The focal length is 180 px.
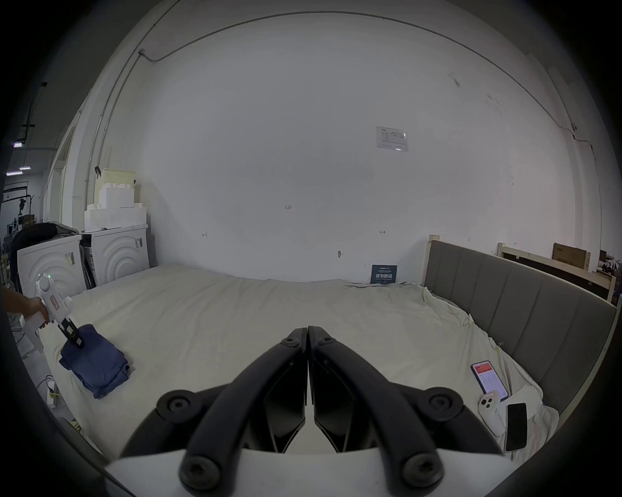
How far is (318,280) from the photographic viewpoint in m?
1.194

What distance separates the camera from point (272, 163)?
3.597 feet

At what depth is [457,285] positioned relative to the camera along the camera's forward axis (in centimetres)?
67.6

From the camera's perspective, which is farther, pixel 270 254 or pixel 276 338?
pixel 270 254

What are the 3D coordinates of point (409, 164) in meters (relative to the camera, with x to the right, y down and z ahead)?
(0.648, -0.559, 1.017)

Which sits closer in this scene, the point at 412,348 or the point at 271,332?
the point at 412,348

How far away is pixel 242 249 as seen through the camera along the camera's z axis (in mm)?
1207

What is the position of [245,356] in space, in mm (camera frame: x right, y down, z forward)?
(-190, 313, 454)

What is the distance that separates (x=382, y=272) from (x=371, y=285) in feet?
0.465

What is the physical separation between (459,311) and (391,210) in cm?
72.3

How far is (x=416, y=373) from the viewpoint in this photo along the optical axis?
1.219ft

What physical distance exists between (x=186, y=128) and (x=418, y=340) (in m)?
2.019

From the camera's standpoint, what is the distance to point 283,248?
117.9cm

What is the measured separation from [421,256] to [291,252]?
0.883 meters

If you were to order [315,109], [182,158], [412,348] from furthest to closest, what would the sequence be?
[182,158] → [315,109] → [412,348]

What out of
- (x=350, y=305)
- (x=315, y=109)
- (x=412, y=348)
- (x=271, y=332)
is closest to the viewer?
(x=412, y=348)

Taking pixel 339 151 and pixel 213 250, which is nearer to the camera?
pixel 339 151

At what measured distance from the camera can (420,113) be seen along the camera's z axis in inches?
36.65

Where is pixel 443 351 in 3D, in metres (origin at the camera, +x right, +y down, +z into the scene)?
(0.420, 0.326, 0.424)

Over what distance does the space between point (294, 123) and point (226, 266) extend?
3.614 feet

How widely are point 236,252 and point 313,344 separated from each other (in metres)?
1.245

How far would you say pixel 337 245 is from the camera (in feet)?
3.768

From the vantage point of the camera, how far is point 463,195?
1.004 m
